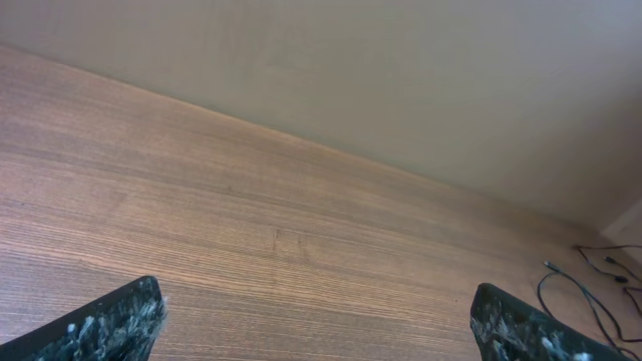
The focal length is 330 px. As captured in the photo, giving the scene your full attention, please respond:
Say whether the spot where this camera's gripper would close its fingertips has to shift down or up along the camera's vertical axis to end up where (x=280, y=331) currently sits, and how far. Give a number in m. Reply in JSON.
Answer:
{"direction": "down", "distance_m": 0.094}

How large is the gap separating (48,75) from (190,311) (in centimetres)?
43.9

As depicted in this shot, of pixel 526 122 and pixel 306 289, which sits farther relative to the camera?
pixel 526 122

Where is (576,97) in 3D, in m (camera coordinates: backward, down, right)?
(-0.670, -0.175, 0.531)

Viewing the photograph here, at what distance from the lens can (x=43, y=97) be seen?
0.419 meters

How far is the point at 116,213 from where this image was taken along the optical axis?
0.312 m

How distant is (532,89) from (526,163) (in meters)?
0.184

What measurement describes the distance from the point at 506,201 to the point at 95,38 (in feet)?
2.989

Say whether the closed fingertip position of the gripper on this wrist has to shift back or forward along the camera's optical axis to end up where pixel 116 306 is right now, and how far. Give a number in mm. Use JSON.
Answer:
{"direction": "back", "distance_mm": 21}

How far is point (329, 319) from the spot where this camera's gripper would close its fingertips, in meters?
0.233

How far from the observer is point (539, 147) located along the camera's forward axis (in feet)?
2.393

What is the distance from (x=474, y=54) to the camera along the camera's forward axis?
0.596 m

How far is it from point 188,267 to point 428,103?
53.2 cm

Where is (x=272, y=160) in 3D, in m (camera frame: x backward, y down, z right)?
(-0.512, -0.033, -0.077)

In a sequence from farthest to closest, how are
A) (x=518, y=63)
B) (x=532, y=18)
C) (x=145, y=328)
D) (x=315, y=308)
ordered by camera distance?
(x=518, y=63), (x=532, y=18), (x=315, y=308), (x=145, y=328)

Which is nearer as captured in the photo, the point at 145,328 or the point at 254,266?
the point at 145,328

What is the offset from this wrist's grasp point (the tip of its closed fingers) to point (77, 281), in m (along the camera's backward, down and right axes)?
(-0.150, 0.042, -0.184)

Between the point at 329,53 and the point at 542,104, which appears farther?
the point at 542,104

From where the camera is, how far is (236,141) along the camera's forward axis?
52.0 centimetres

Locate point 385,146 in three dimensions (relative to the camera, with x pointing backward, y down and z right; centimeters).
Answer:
(-68.2, -7.3, 13.4)

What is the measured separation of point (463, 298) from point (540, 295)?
6.94 inches

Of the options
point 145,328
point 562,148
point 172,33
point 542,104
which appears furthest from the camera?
point 562,148

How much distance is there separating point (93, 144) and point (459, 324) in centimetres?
47.6

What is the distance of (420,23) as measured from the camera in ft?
1.823

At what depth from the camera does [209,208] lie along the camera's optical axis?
36.9cm

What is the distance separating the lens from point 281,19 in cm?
52.7

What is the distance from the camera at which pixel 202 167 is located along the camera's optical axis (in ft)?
1.397
